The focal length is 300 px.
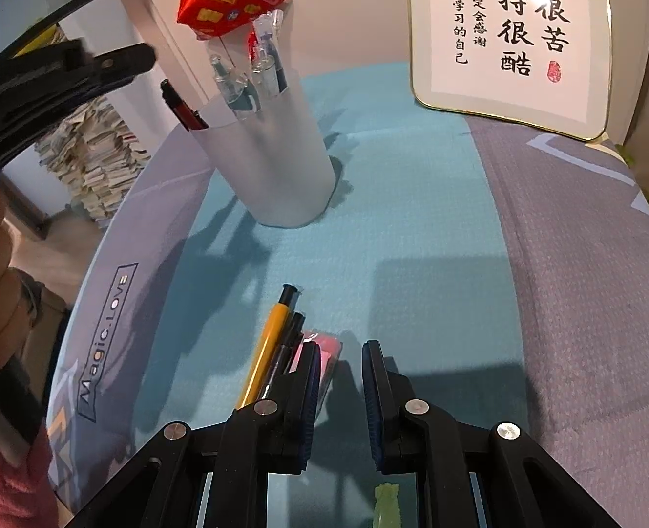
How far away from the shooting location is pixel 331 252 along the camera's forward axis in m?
0.194

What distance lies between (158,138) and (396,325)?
814mm

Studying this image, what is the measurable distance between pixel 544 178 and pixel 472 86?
108 millimetres

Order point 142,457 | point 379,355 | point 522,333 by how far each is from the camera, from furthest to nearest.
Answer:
1. point 522,333
2. point 379,355
3. point 142,457

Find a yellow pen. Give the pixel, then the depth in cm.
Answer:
[267, 354], 16.1 cm

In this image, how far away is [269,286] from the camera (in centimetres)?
19.5

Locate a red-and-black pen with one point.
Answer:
(182, 109)

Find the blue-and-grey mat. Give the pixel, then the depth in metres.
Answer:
[424, 212], 0.189 metres

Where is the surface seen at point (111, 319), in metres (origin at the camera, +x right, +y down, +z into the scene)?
(-0.206, 0.051, 0.232)

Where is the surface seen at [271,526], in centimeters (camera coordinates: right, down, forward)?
(-3.1, 13.8, 11.3)

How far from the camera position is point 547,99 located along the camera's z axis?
0.177 metres

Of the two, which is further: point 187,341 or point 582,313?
point 187,341

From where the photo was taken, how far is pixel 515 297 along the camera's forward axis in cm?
14.1

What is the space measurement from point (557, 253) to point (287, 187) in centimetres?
17.6

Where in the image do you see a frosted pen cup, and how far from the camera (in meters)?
(277, 163), 0.169 meters

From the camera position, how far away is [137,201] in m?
0.325

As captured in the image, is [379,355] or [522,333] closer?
[379,355]

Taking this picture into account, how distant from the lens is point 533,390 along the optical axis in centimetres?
11.3

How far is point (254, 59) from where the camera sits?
11.4 cm

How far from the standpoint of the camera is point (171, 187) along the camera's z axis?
309 millimetres

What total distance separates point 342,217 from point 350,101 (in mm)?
168

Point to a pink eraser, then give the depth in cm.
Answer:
(328,354), 15.1 cm

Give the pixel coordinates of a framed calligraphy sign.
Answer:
[512,31]
